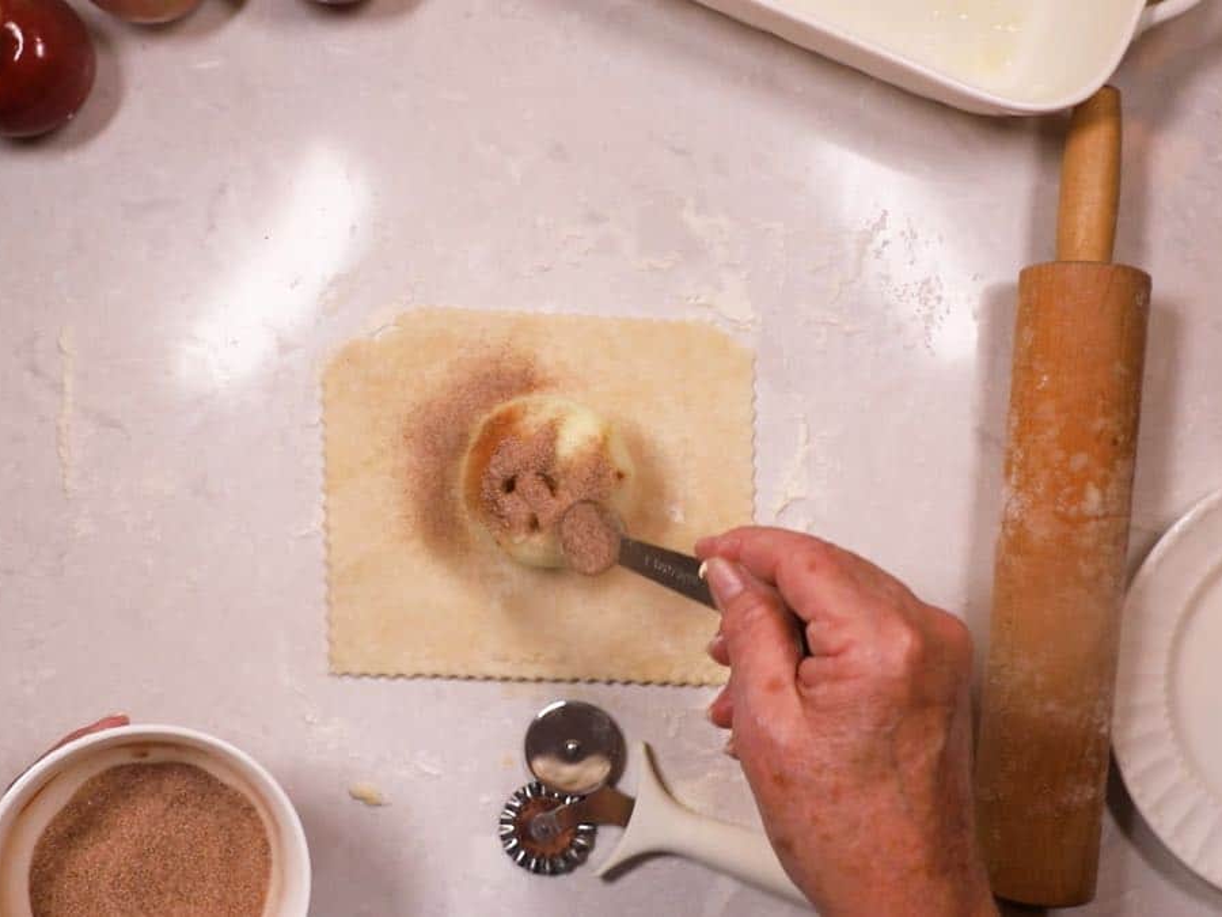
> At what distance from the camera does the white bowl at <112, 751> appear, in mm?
603
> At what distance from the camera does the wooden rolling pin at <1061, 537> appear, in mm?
641
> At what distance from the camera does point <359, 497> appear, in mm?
673
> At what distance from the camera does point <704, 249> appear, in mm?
690
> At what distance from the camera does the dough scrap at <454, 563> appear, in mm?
675
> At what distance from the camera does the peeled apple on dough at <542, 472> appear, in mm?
656
